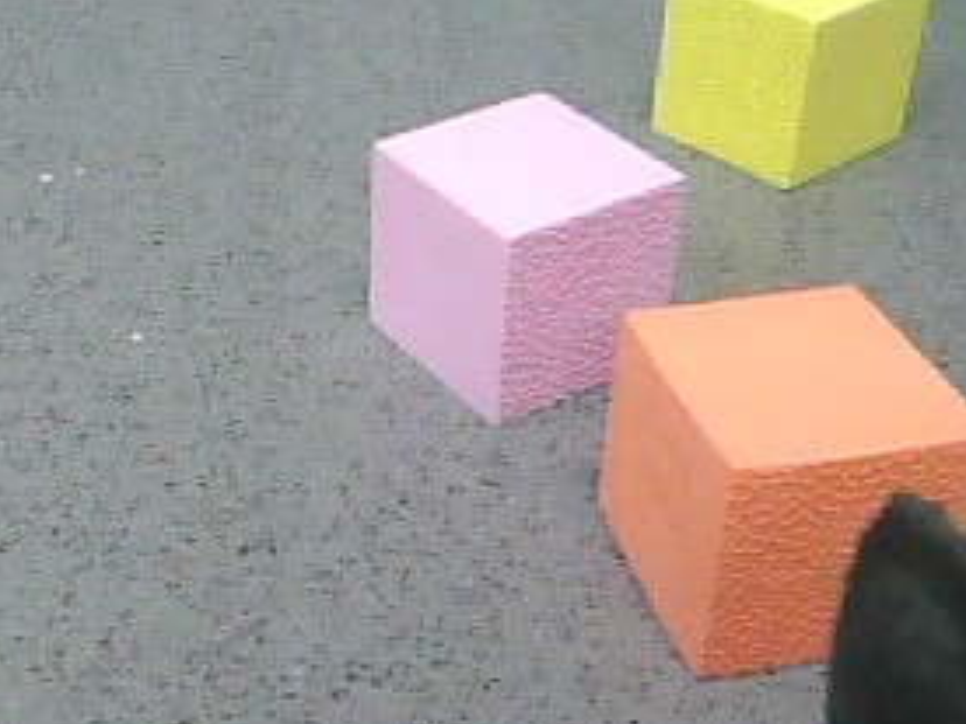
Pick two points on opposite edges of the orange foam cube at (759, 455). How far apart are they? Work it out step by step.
True size ~ 8.0 cm
Edge pixels: (635, 568), (897, 331)
Size in the image = sqrt((897 - 635)**2 + (568 - 331)**2) = 353 px
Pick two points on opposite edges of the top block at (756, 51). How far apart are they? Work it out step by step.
True size ~ 8.5 cm
Edge pixels: (666, 32), (913, 85)
Size in the image = sqrt((913 - 666)**2 + (85 - 32)**2) = 253 px
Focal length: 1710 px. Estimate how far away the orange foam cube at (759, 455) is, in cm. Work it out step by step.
Distance = focal length * true size / size in the image = 1710 * 8.0 / 353 = 38.8 cm
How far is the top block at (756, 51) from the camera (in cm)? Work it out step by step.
Distance = focal length * true size / size in the image = 1710 * 8.5 / 253 = 57.5 cm
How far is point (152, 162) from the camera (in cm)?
58.8
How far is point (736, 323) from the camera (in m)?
0.393
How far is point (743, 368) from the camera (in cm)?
37.9
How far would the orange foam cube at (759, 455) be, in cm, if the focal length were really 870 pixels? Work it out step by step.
Distance = focal length * true size / size in the image = 870 * 8.0 / 353 = 19.7 cm
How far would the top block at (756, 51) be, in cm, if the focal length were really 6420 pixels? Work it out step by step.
Distance = focal length * true size / size in the image = 6420 * 8.5 / 253 = 215.7 cm
